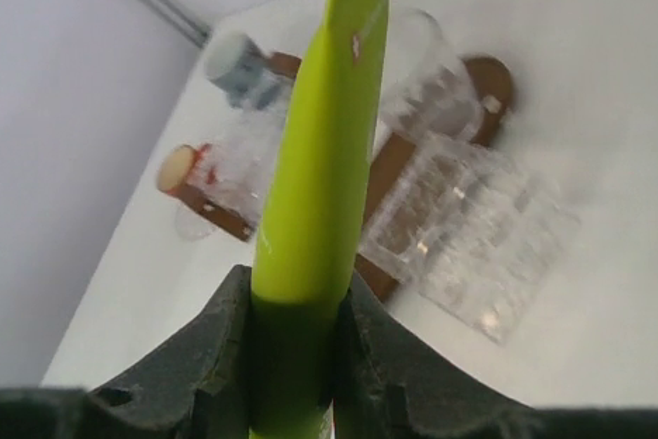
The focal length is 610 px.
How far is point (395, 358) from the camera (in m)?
0.088
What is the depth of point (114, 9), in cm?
96.3
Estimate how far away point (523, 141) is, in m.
0.479
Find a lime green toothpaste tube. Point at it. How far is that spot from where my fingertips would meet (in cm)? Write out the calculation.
Where the fingertips would meet: pixel (295, 274), depth ≈ 14.9 cm
Lime green toothpaste tube: pixel (307, 239), depth ≈ 10.7 cm
Ahead = object depth - fingertip depth = 10.7 - 14.9 = -4.2 cm
Right of the fingertips ≈ 0.3 cm
Down from the fingertips ≈ -1.1 cm
Straight-line distance = √(ahead² + right² + down²) = √((-4.2)² + 0.3² + (-1.1)²) = 4.4 cm
